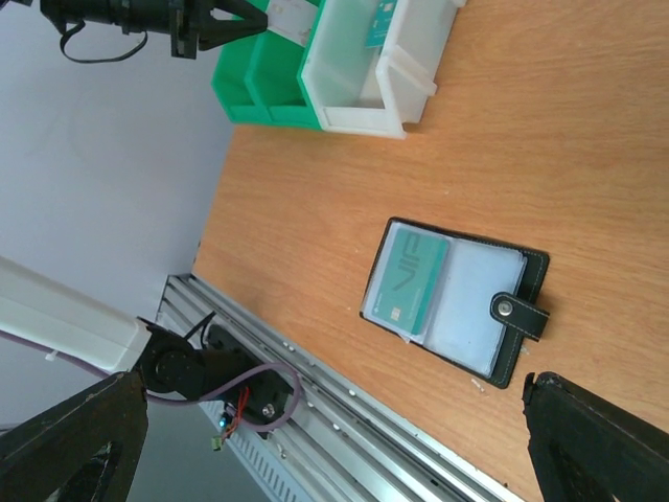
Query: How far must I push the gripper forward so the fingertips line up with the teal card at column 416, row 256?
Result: That'd be 0.255 meters.
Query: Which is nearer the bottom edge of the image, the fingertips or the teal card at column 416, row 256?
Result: The fingertips are nearer the bottom of the image than the teal card at column 416, row 256.
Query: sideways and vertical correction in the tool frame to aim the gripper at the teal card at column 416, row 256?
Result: It's 0.072 meters right and 0.094 meters down.
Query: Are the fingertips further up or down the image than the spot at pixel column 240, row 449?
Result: The fingertips are further up in the image.
